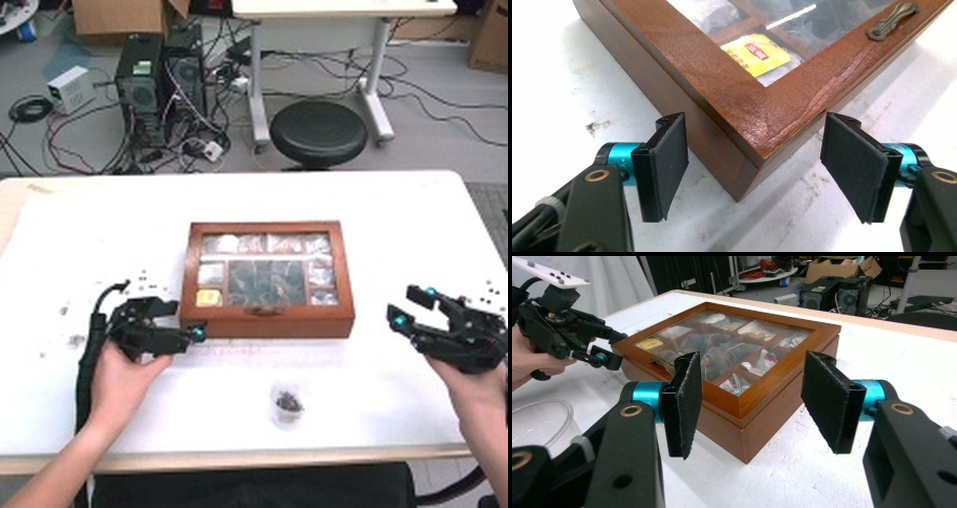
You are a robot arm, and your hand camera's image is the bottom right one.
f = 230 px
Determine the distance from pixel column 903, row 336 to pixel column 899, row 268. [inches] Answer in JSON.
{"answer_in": 104.1}

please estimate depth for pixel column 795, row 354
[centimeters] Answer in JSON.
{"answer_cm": 25.1}

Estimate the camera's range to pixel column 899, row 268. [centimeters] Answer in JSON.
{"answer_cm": 230.5}

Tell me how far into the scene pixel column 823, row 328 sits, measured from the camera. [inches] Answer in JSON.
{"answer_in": 11.3}

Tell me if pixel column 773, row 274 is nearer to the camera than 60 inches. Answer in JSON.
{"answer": false}

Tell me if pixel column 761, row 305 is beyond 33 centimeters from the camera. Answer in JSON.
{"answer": true}

